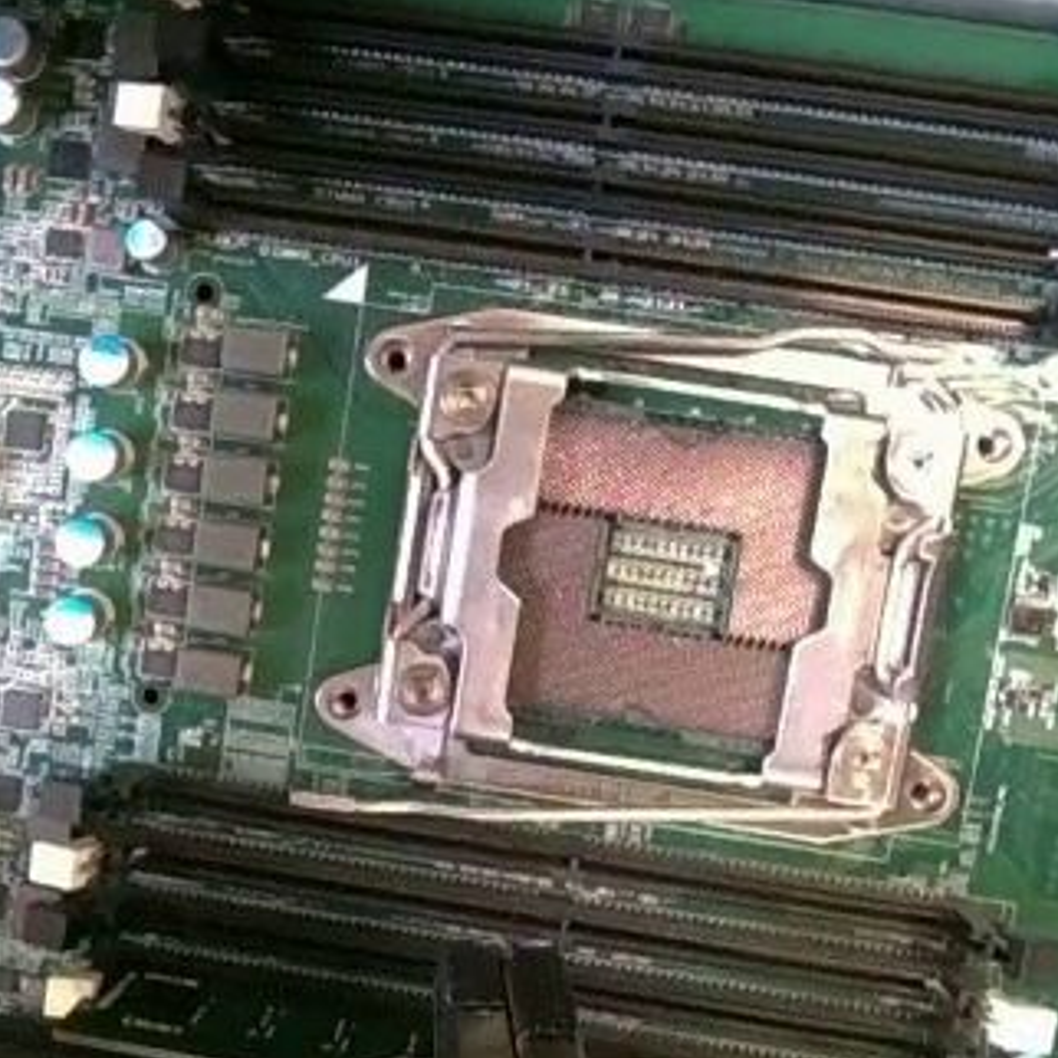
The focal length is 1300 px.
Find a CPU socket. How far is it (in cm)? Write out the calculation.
Position in the image: (675, 540)
Edges: (654, 816), (685, 338)
Span in pixels = √((685 - 654)² + (816 - 338)²) = 479 px
Physical span ≈ 7.5 cm
Depth = focal length × physical span / span in pixels = 1300 × 7.5 / 479 = 20.4 cm
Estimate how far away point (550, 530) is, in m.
0.20
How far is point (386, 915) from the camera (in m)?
0.21
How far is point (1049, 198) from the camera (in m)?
0.19
